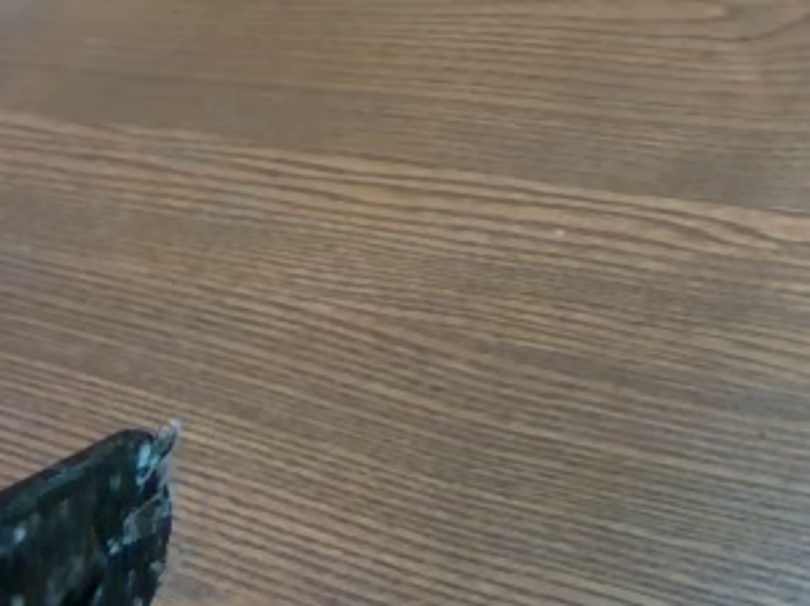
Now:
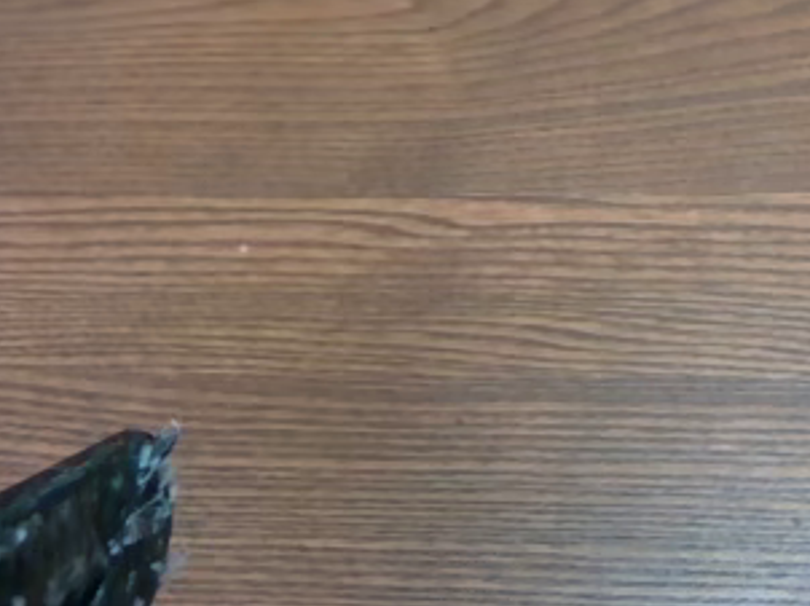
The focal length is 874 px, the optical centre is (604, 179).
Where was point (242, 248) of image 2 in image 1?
[558, 231]
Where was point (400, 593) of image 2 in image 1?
[698, 595]
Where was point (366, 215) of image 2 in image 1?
[675, 216]
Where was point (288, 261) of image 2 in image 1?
[600, 250]
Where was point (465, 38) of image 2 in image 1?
[778, 50]
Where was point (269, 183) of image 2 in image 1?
[585, 173]
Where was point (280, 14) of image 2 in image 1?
[599, 12]
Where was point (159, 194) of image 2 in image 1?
[486, 171]
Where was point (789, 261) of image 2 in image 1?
out of view
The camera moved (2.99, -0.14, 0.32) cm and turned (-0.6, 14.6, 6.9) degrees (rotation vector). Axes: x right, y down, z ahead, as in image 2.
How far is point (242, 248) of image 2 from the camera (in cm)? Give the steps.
Same point in image 1: (558, 231)
Lens distortion: small
Without the rotation = (558, 231) rotated by (0.6, -14.6, -6.9) degrees = (334, 243)
Parallax in x = 334 − 242 = 92 px
Pixels from centre = 334 − 604 = -270 px
Depth = (focal length × move right − pixels from centre × move ahead) / parallax = (874 × 2.99 − (-270) × 0.32) / 92 = (2613.26 − (-86.4)) / 92 = 2699.66 / 92 = 29.3 cm
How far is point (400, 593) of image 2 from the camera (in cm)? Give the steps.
Same point in image 1: (698, 595)
Lens distortion: small
Without the rotation = (698, 595) rotated by (0.6, -14.6, -6.9) degrees = (523, 582)
Parallax in x = 523 − 400 = 123 px
Pixels from centre = 523 − 604 = -81 px
Depth = (focal length × move right − pixels from centre × move ahead) / parallax = (874 × 2.99 − (-81) × 0.32) / 123 = (2613.26 − (-25.92)) / 123 = 2639.18 / 123 = 21.5 cm
